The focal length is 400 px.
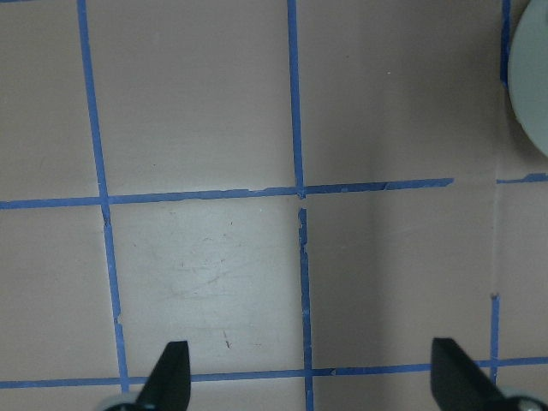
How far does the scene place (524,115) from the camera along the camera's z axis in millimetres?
441

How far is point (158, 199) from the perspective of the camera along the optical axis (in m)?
0.48

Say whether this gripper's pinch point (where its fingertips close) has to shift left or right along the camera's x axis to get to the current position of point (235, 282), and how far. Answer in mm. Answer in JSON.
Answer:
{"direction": "left", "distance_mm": 63}

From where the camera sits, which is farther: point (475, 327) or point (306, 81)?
point (475, 327)

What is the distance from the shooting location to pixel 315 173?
1.550 ft

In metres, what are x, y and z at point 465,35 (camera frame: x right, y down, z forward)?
(0.214, -0.194, 0.449)

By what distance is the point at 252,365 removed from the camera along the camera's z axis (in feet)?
1.67

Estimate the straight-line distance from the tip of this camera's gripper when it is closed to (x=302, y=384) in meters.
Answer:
0.39

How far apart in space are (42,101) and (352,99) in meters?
0.36

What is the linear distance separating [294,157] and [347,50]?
135 mm

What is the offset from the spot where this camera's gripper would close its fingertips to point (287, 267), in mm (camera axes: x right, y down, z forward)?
(1, 17, 330)

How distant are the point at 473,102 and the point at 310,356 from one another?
36.7 centimetres

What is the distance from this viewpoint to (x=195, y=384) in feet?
1.68

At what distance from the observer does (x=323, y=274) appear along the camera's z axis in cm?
49.2

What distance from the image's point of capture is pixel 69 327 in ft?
1.65

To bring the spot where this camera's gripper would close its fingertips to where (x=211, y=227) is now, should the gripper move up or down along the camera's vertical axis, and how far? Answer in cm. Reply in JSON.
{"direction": "up", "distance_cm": 3.3}

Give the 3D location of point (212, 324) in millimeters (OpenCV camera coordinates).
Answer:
(-80, 148, 501)

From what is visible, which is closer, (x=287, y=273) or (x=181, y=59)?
(x=181, y=59)

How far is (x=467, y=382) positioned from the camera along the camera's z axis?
11.7 centimetres

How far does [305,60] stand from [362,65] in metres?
0.07

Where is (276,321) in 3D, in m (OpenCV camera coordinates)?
(0.001, 0.144, 0.501)

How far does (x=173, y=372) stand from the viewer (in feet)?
0.41

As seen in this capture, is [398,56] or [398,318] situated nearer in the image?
[398,56]

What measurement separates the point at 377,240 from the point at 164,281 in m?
0.27

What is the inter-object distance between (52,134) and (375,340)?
46.6cm
